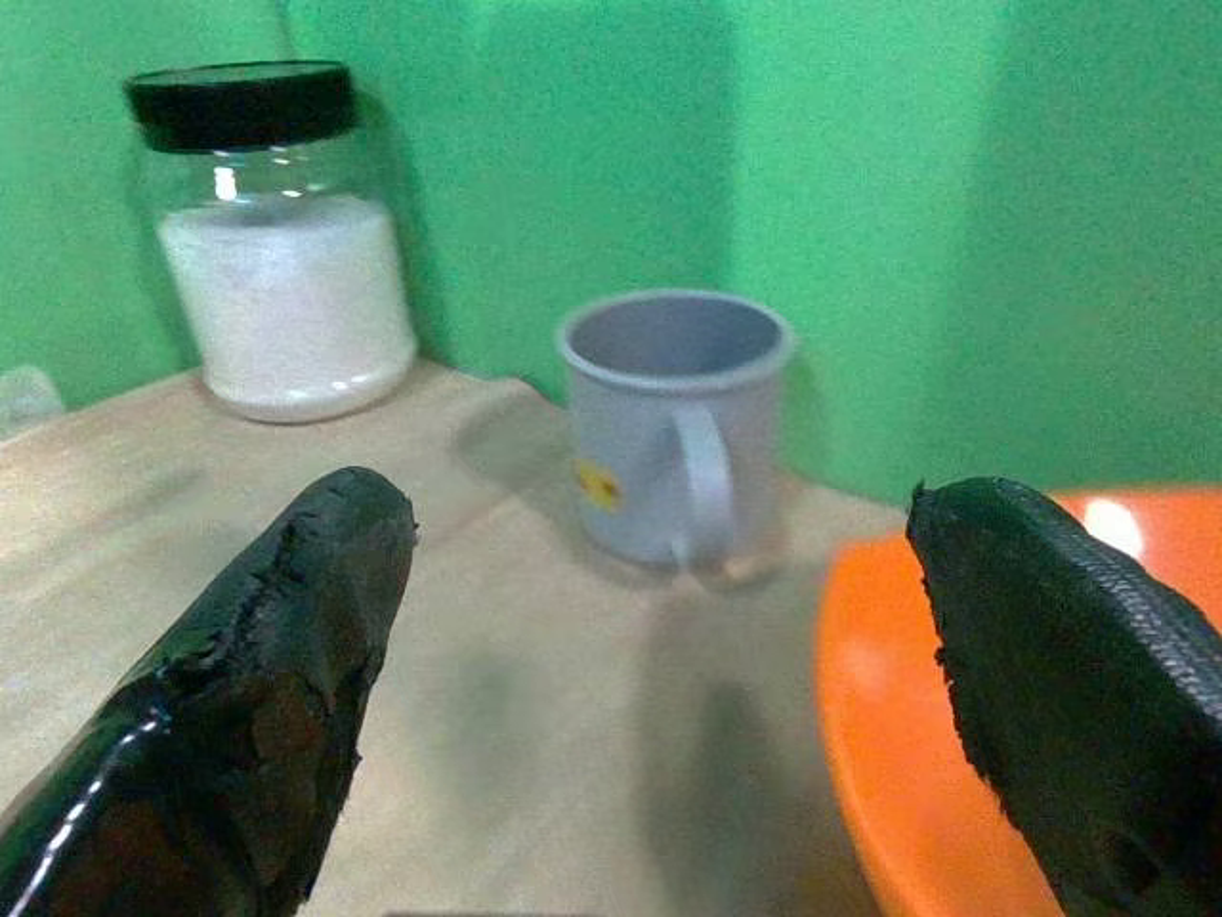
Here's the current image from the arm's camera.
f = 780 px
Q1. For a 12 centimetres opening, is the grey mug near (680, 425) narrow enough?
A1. Yep.

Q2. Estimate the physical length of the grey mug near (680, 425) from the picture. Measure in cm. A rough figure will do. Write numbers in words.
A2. Eleven centimetres.

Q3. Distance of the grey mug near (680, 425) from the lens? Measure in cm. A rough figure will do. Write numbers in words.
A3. Twenty-four centimetres.

